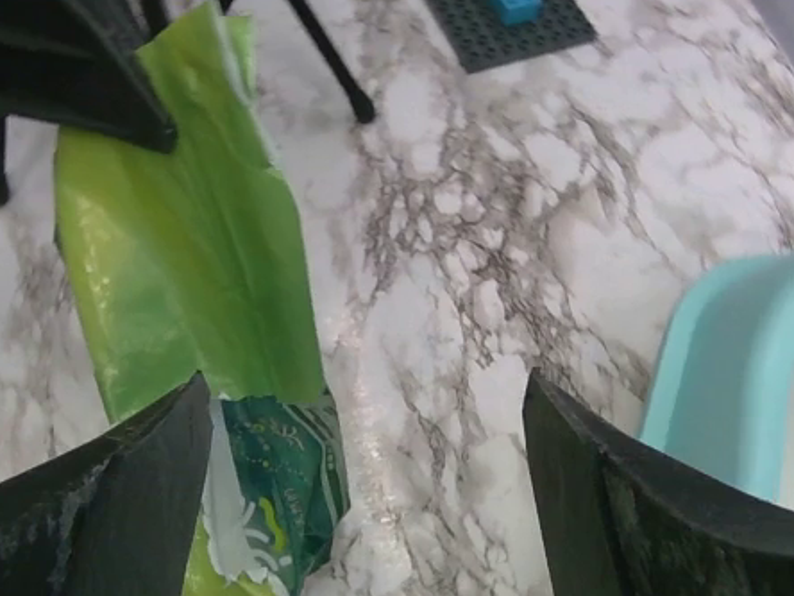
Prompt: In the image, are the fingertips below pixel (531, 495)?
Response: No

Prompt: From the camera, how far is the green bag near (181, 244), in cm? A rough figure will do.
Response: 24 centimeters

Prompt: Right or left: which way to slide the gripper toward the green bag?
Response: Left

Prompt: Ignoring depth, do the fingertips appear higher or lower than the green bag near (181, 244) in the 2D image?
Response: Lower

